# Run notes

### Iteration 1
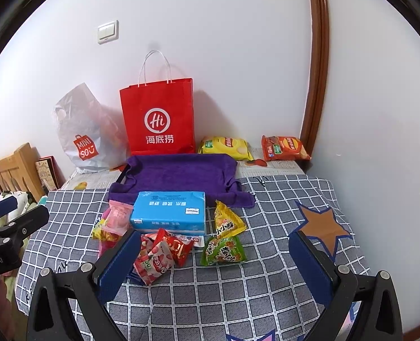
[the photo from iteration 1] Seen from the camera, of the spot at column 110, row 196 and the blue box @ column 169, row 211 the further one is the spot at column 110, row 196.

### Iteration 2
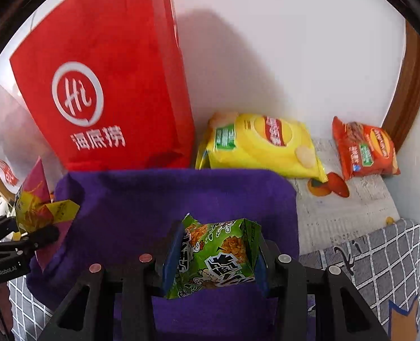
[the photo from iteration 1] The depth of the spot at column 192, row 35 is 466 mm.
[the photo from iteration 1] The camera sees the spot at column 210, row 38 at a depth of 475 mm.
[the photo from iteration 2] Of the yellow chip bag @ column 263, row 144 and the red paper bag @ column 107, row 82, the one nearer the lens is the red paper bag.
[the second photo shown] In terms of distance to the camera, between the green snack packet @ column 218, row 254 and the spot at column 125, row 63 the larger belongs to the spot at column 125, row 63.
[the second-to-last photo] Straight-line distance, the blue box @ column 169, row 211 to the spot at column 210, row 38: 568 mm.
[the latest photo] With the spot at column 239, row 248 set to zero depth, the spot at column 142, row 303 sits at -41 mm.
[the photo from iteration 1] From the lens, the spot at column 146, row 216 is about 321 mm away.
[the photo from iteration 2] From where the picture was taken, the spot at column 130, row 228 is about 193 mm away.
